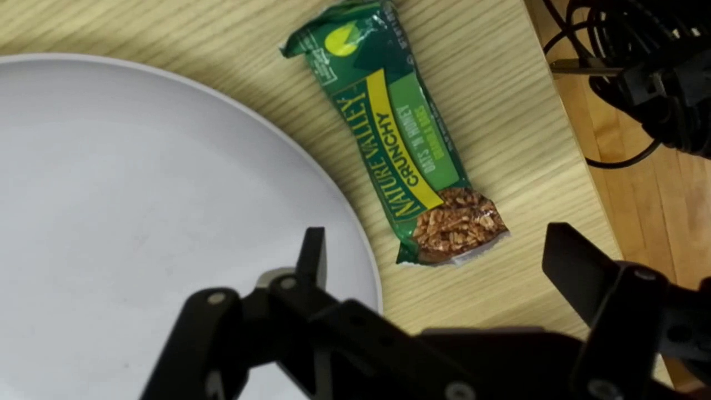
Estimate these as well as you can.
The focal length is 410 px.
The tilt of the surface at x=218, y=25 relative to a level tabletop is 0°.
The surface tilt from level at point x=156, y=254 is 1°.
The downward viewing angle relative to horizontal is 67°.
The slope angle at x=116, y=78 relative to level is 22°.
